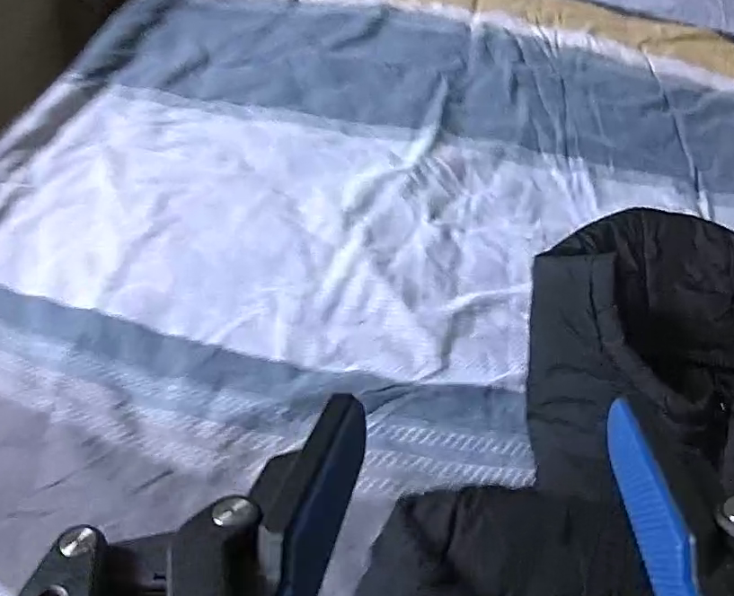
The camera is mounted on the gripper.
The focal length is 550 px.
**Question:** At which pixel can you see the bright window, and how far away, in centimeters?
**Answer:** No bright window in view, so I can't say.

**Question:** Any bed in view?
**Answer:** yes

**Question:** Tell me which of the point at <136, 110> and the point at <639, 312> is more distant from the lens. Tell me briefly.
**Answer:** The point at <136, 110>, I'd say.

